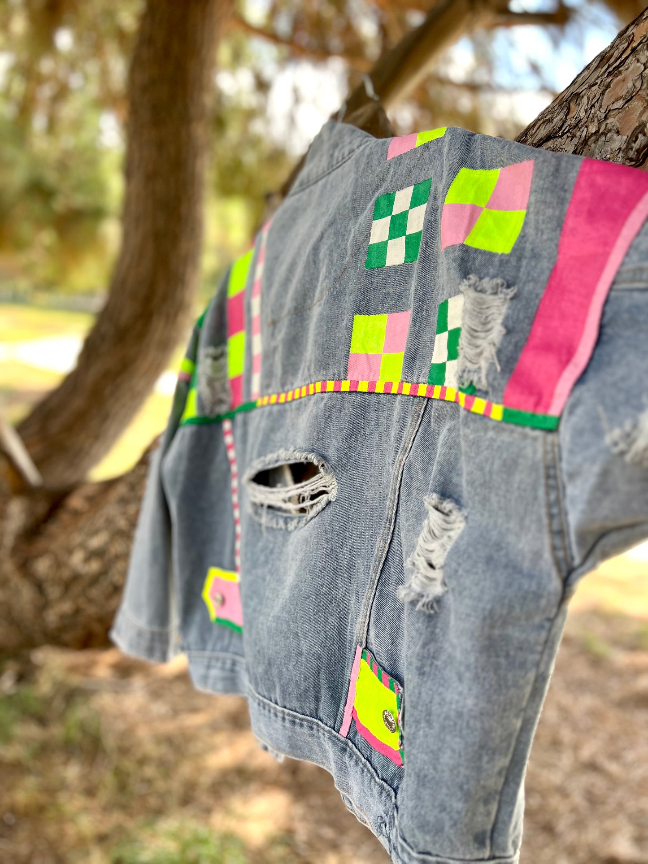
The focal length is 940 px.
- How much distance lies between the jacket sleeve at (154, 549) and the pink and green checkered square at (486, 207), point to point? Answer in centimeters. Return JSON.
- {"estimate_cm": 75.9}
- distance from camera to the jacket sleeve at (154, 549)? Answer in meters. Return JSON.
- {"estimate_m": 1.406}
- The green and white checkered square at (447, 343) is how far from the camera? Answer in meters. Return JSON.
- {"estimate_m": 0.921}
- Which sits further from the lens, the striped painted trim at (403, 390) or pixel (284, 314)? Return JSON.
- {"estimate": "pixel (284, 314)"}
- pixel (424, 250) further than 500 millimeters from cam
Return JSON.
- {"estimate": true}
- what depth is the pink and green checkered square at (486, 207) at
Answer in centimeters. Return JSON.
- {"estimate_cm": 89.7}
